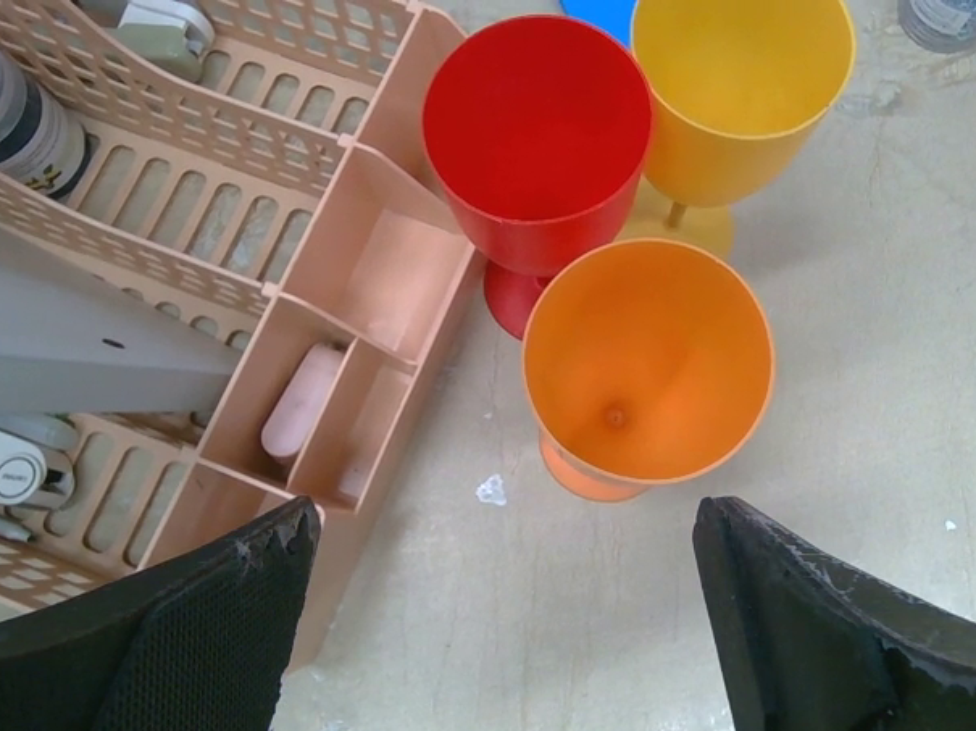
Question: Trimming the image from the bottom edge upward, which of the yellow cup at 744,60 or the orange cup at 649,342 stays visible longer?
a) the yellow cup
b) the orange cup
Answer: a)

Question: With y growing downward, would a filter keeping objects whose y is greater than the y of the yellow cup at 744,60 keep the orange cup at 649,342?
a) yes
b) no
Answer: a)

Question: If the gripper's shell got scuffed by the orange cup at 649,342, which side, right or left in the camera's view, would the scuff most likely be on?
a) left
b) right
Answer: b)

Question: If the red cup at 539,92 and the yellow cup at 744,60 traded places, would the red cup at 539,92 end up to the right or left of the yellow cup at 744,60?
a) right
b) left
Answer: a)

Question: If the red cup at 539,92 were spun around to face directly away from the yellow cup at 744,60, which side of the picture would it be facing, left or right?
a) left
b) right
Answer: a)

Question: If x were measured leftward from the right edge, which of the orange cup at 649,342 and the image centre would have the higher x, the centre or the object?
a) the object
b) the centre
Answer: b)

